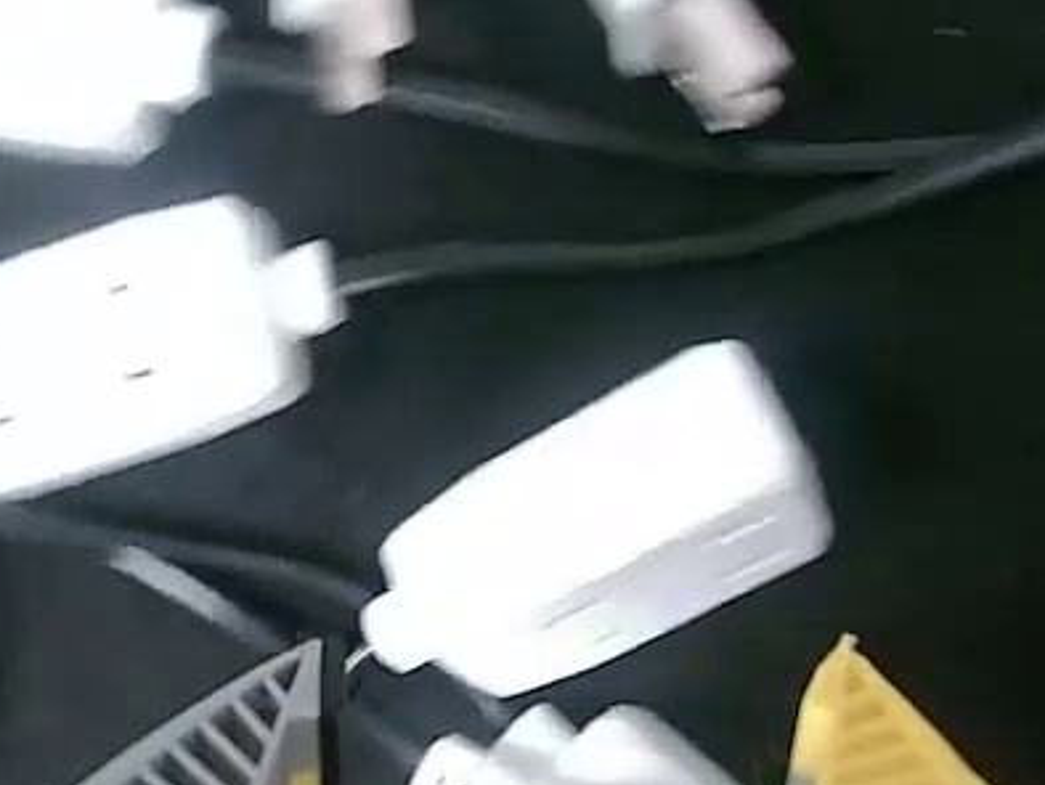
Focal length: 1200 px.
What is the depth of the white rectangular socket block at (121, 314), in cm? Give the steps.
Real size: about 3.2 cm
Edge pixels: (95, 228), (164, 451)
Size in the image = sqrt((164 - 95)^2 + (451 - 228)^2) = 233 px
Distance = focal length * real size / size in the image = 1200 * 3.2 / 233 = 16.5 cm
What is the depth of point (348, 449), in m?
0.176
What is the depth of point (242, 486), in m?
0.180
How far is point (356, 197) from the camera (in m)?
0.174
